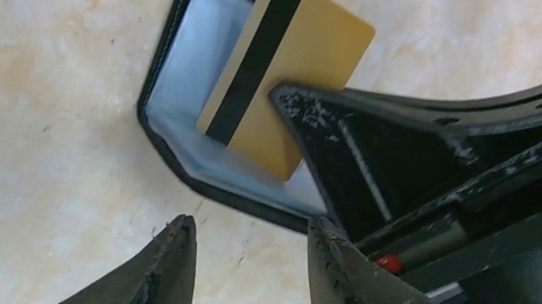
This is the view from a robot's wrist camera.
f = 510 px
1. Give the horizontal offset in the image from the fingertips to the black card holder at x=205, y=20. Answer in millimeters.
left by 21
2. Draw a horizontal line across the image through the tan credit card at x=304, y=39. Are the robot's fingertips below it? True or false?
True.
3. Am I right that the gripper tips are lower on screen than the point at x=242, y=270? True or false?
False.
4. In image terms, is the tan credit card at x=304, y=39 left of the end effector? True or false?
False.
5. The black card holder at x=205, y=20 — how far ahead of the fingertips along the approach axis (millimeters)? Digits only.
126
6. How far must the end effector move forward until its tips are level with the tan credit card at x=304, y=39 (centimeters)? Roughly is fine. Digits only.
10
